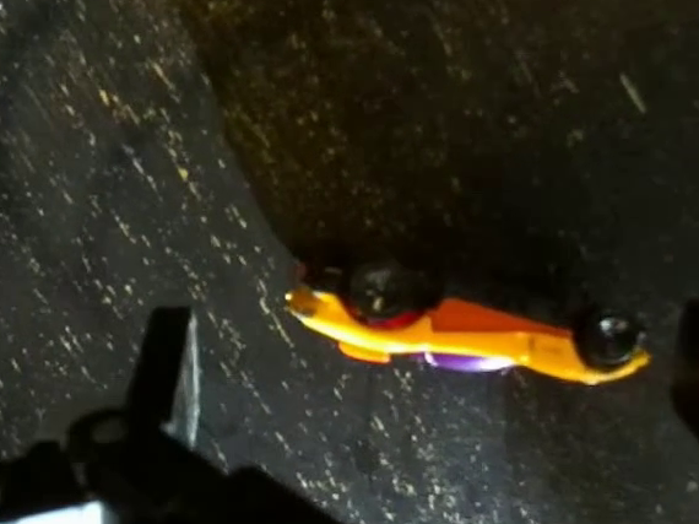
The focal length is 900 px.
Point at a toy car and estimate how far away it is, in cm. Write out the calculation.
Location: (378, 304)
Endpoints: (289, 304), (644, 338)
Size in the image = sqrt((644 - 289)**2 + (338 - 304)**2) = 357 px
Physical size ~ 7.1 cm
Distance = focal length * physical size / size in the image = 900 * 7.1 / 357 = 17.9 cm
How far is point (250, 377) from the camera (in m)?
0.203
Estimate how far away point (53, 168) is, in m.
0.197
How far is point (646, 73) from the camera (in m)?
0.193
